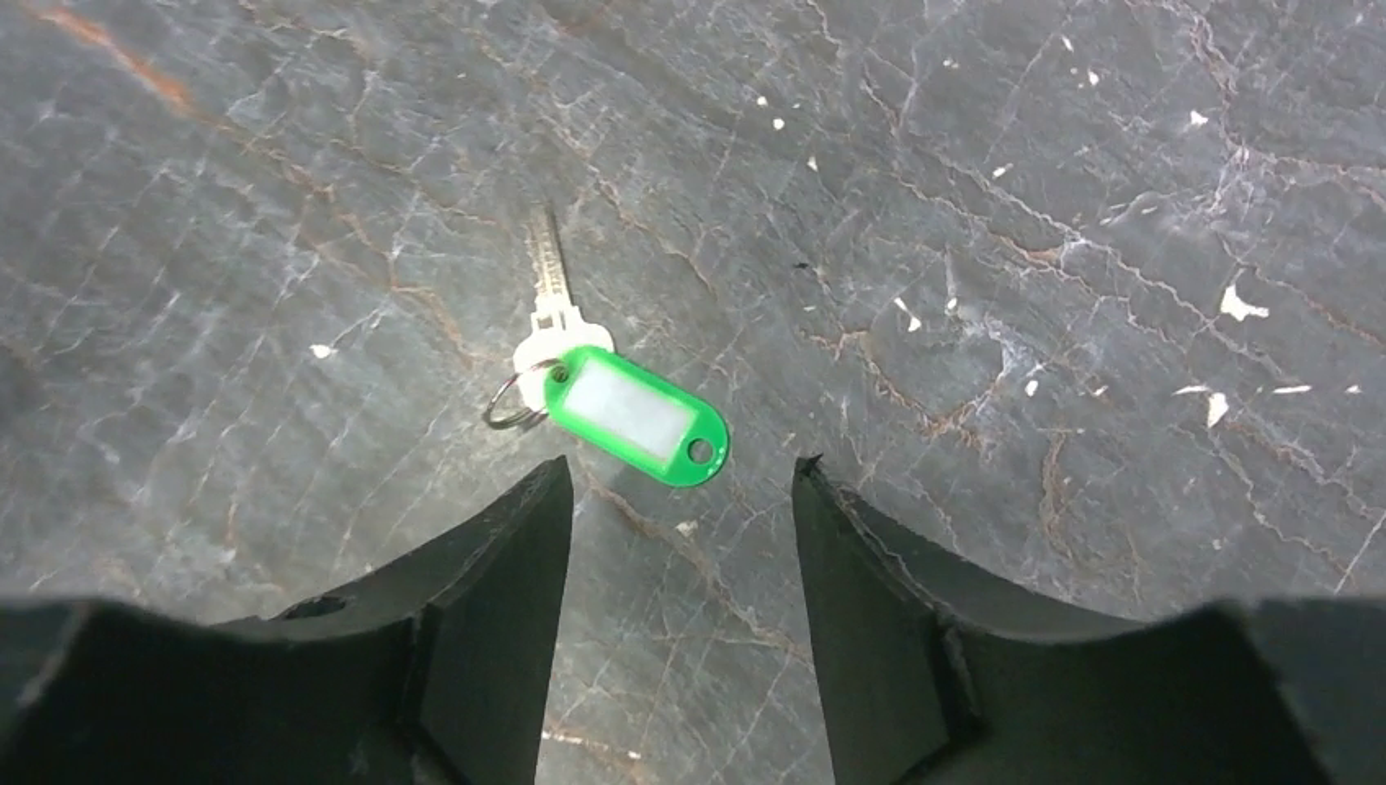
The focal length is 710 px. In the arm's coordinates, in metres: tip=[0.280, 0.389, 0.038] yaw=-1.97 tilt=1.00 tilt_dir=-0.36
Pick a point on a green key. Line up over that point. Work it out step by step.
Green key: at (623, 409)
Where the gripper would land: (689, 474)
Offset right in the picture ≈ -0.016 m
Offset up in the picture ≈ 0.016 m
Picture right, in the arm's axes = (cos(yaw), sin(yaw)) = (cos(-1.97), sin(-1.97)) = (-0.389, -0.921)
Picture up, in the arm's axes = (-sin(yaw), cos(yaw)) = (0.921, -0.389)
Move = offset right × picture right + offset up × picture up = -0.016 × (-0.389, -0.921) + 0.016 × (0.921, -0.389) = (0.021, 0.009) m
New position = tip + move = (0.280, 0.389) + (0.021, 0.009) = (0.301, 0.398) m
Distance to move = √(0.021² + 0.009²) = 0.023 m
Lined up before moving (within 0.02 m)? 0.023 ≥ 0.02, so no
